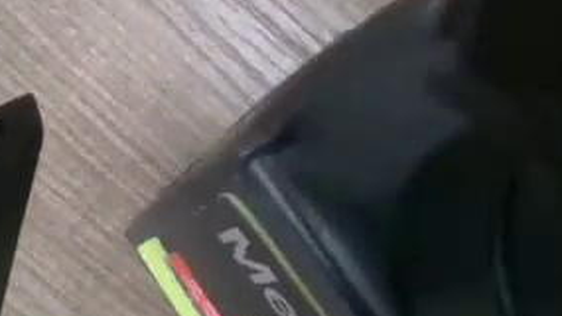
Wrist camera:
[request] distance camera pixel [48, 291]
[reply] 0.148 m.
[request] Give the 3D distance separating pixel [93, 236] and pixel [336, 0].
[reply] 0.083 m.
[request] Looking at this photo, what's the depth of pixel [336, 0]?
[reply] 0.164 m.
[request] Please verify whether the lens is less than 0.3 m from pixel [351, 8].
[reply] Yep.
[request] Under 0.3 m from the camera, pixel [68, 107]?
[reply] Yep.
[request] Next, the distance between pixel [48, 291] and pixel [18, 311].
[reply] 0.008 m.
[request] From where this photo was taken, how far away is pixel [18, 311]?
[reply] 0.147 m.
[request] Say how far pixel [351, 8] is from pixel [68, 107].
[reply] 0.075 m.
